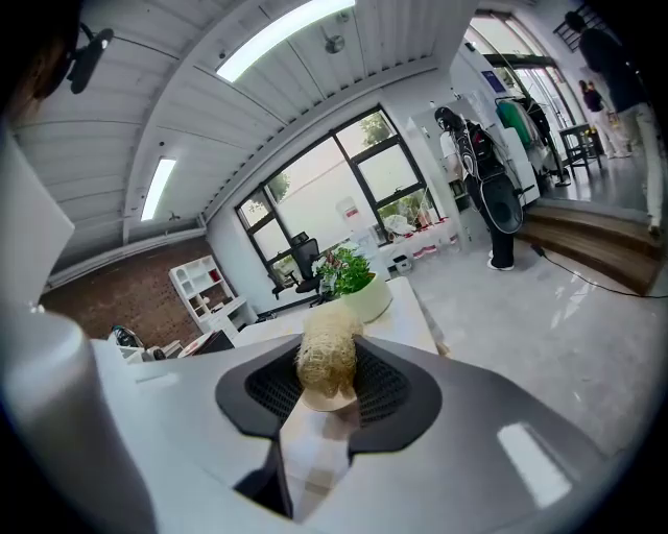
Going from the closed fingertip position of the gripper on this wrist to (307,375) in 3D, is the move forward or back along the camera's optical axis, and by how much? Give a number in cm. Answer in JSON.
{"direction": "back", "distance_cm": 2.8}

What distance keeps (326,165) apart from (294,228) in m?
1.286

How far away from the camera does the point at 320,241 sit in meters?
2.877

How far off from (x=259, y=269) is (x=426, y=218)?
3.182 m

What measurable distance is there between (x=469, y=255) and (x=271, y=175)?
3.408 meters

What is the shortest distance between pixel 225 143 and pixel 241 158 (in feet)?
1.655

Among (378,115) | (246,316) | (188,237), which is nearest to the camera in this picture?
(378,115)

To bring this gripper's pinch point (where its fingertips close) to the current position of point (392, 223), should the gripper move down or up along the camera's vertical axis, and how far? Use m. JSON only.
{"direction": "up", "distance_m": 0.610}

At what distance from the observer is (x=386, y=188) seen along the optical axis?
7.577ft

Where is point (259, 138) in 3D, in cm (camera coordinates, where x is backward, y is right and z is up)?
(-194.5, -111.3, 186.3)

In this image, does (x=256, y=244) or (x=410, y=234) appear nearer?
(x=410, y=234)

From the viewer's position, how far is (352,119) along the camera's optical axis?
2.058m

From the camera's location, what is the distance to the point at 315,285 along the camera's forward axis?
2.049 meters

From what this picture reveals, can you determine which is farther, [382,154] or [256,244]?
[256,244]

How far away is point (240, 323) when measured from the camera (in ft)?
10.541

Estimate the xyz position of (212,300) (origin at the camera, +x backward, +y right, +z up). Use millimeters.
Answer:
(-2783, -2496, -870)

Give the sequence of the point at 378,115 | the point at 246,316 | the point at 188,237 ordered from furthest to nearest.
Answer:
the point at 246,316
the point at 188,237
the point at 378,115

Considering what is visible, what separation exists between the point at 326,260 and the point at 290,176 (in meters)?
2.861

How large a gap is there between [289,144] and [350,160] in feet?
3.348

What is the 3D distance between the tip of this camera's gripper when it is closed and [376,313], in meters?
0.264

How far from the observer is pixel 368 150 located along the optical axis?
7.115 ft

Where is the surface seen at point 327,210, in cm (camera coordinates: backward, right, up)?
(-268.6, -8.3, 86.2)

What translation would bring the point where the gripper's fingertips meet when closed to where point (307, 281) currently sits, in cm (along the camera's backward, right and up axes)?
(-228.1, -37.0, -28.0)

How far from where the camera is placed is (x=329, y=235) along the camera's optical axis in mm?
2803

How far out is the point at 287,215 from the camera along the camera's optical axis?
9.515ft

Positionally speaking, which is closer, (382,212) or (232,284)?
(382,212)

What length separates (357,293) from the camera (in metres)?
0.340
